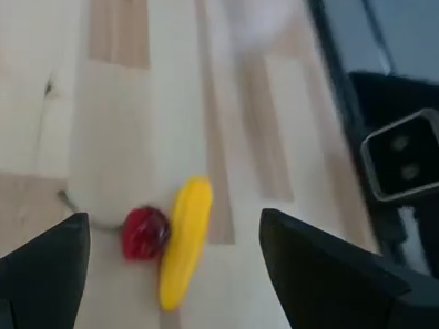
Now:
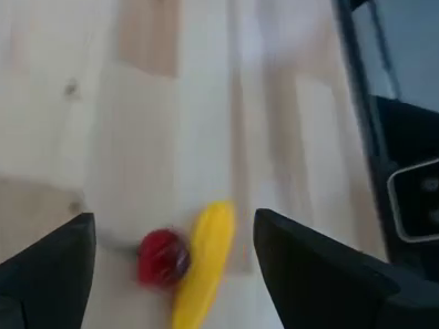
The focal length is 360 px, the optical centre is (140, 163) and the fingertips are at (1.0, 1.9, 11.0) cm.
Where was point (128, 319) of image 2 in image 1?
[116, 292]
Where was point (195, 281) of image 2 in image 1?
[177, 252]
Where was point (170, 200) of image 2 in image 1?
[149, 181]
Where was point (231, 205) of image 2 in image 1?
[208, 180]
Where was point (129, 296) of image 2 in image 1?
[116, 271]
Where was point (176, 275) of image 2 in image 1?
[158, 247]
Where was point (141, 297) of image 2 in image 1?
[127, 271]
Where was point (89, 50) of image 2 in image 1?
[63, 50]
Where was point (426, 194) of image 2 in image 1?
[397, 154]
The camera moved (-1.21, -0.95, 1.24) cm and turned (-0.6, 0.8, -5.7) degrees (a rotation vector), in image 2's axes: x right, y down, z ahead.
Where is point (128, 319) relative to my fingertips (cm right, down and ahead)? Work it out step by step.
Same point in image 1: (116, 292)
Lens distortion: small
Corrected for the turn = (116, 292) rotated by (0.6, -0.8, 5.7) degrees = (99, 285)
Disparity in y = 285 - 319 = -34 px
Pixels from centre = 285 - 163 = 122 px
Depth = (focal length × move down - pixels from centre × move ahead) / disparity = (360 × (-0.95) - 122 × 1.24) / (-34) = (-342 - 151.28) / (-34) = -493.28 / (-34) = 14.5 cm
Right of the camera = (x - centre x) × depth / focal length = (128 - 140) × 14.5 / 360 = -0.5 cm
Down from the camera = (y - centre y) × depth / focal length = (319 - 163) × 14.5 / 360 = 6.3 cm
From the fingertips = (right, down, depth) - fingertips = (-0.5, 6.3, 14.5) - (1.0, 1.9, 11.0) = (-1.5, 4.4, 3.5) cm
Would the fingertips close on that exact spot? no
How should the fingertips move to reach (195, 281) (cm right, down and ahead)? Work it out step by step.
Same point in image 1: (177, 252)
Lens distortion: small
Corrected for the turn = (177, 252) rotated by (0.6, -0.8, 5.7) degrees = (163, 251)
Disparity in x = 163 - 195 = -32 px
Pixels from centre = 163 - 140 = 23 px
Depth = (focal length × move right - pixels from centre × move ahead) / disparity = (360 × (-1.21) - 23 × 1.24) / (-32) = (-435.6 - 28.52) / (-32) = -464.12 / (-32) = 14.5 cm
Right of the camera = (x - centre x) × depth / focal length = (195 - 140) × 14.5 / 360 = 2.2 cm
Down from the camera = (y - centre y) × depth / focal length = (281 - 163) × 14.5 / 360 = 4.8 cm
From the fingertips = (right, down, depth) - fingertips = (2.2, 4.8, 14.5) - (1.0, 1.9, 11.0) = (1.2, 2.9, 3.5) cm
Would the fingertips close on that exact spot? no
